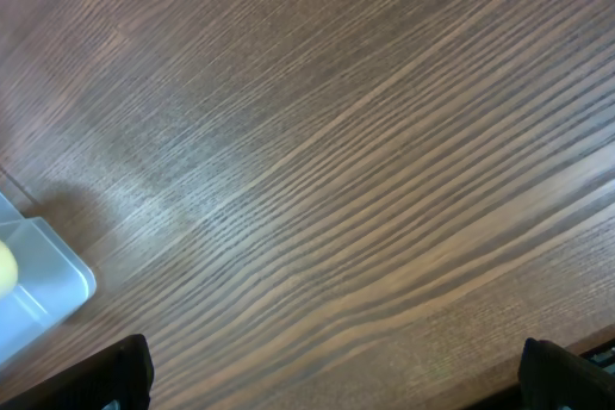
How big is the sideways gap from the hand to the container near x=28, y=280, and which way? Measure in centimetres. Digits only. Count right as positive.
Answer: -26.0
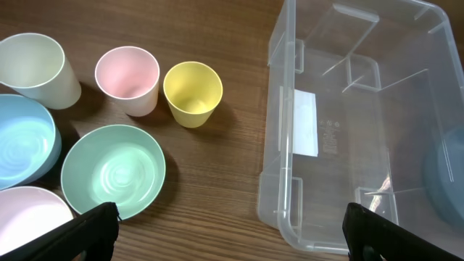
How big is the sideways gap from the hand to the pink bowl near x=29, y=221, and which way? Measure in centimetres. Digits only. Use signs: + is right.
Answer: -24.9
